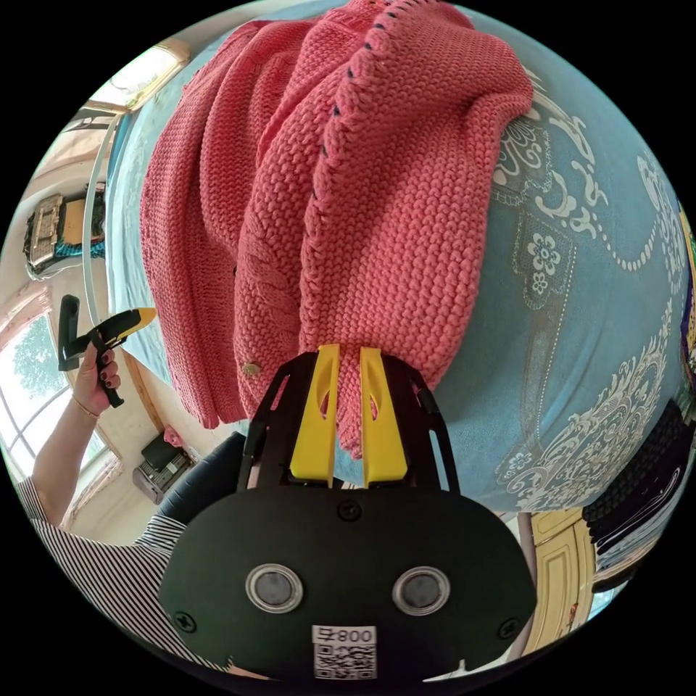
How far off is the surface at column 452, row 422 from whoever took this picture? [cm]

About 18.2 centimeters

whats closer to the camera the surface at column 257, row 371 or the surface at column 493, row 367

The surface at column 493, row 367

Give me the depth of the surface at column 514, row 448. [cm]

About 17.1 centimeters

